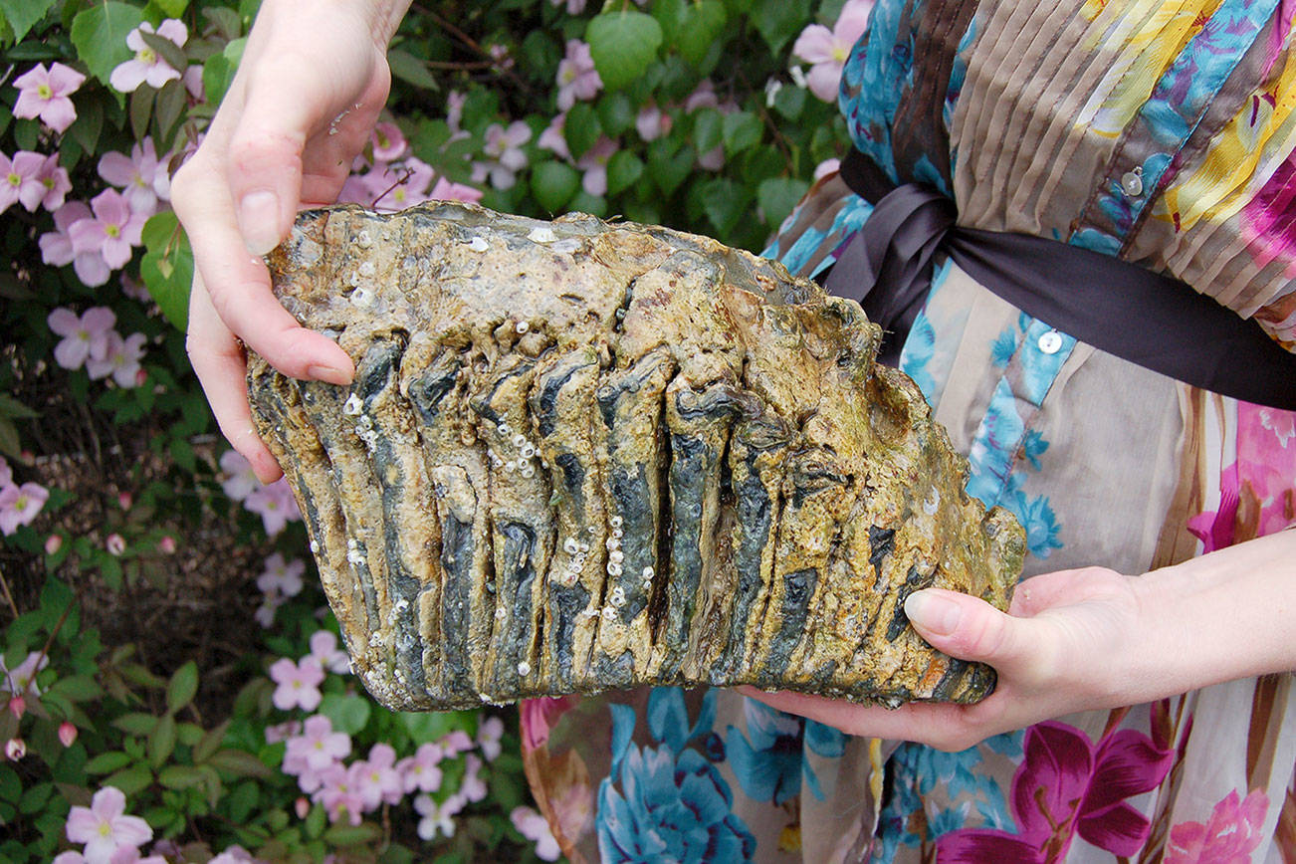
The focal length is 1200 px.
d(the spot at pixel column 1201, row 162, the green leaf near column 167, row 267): 0.399 metres
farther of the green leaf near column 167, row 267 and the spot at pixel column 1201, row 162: the green leaf near column 167, row 267
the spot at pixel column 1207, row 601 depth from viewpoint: 0.380 metres
